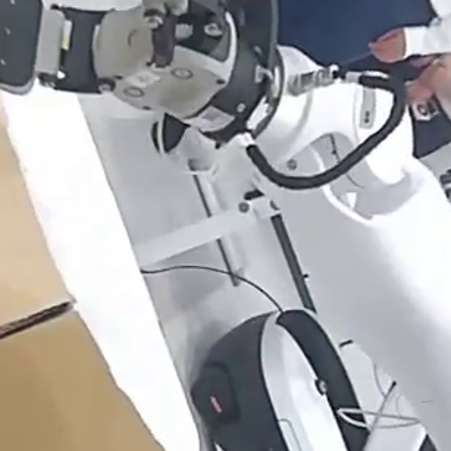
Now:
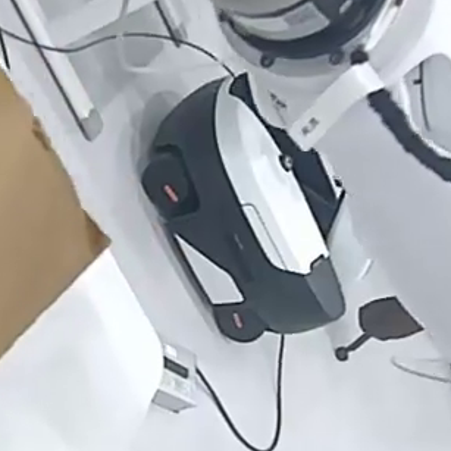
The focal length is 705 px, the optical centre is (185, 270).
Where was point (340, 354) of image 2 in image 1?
out of view
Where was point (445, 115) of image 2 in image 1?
[372, 245]
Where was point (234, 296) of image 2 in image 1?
out of view
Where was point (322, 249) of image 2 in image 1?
out of view
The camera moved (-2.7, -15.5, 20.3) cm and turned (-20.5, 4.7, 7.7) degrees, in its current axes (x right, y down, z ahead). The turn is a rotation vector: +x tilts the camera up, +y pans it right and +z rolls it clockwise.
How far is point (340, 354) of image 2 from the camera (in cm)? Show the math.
Same point in image 1: out of view, so can't triangulate
Depth by eye ≈ 282.3 cm
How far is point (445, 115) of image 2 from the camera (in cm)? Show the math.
Same point in image 1: (372, 245)
Lens distortion: small
Without the rotation = (372, 245) rotated by (20.5, -4.7, -7.7) degrees = (301, -42)
Shift in y = -42 − 115 = -157 px
Pixels from centre = -42 − 270 = -312 px
Depth = (focal length × move down − pixels from centre × move ahead) / shift = (705 × (-15.5) − (-312) × 20.3) / (-157) = (-10927.5 − (-6333.6)) / (-157) = -4593.9 / (-157) = 29.3 cm
